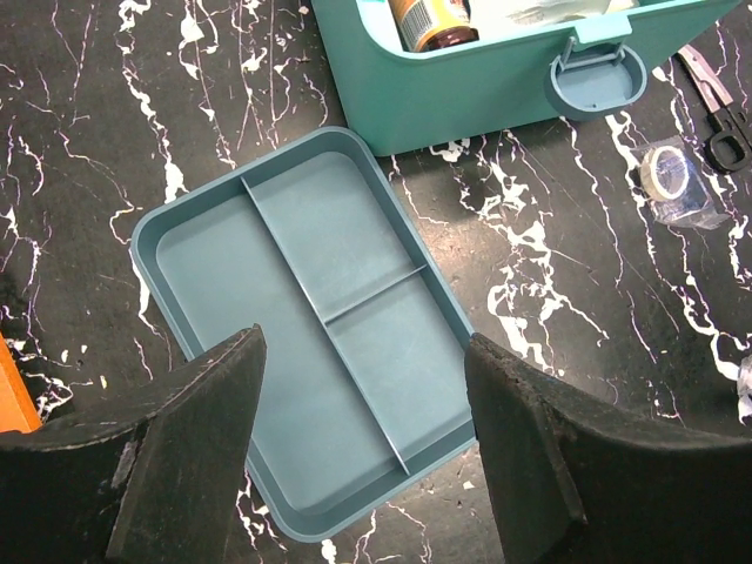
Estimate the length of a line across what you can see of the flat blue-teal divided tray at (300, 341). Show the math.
True size ≈ 21.3 cm
Edge pixels: (235, 172), (408, 486)
Size in the image = √((408 − 235)² + (486 − 172)²) = 359 px
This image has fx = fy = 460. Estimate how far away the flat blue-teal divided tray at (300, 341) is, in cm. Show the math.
Distance = focal length × true size ÷ size in the image = 460 × 21.3 ÷ 359 = 27.3 cm
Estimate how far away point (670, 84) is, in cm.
35.2
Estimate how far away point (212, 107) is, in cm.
31.0
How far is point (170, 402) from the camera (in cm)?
8.7
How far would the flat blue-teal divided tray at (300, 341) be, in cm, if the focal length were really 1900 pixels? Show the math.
Distance = focal length × true size ÷ size in the image = 1900 × 21.3 ÷ 359 = 112.7 cm
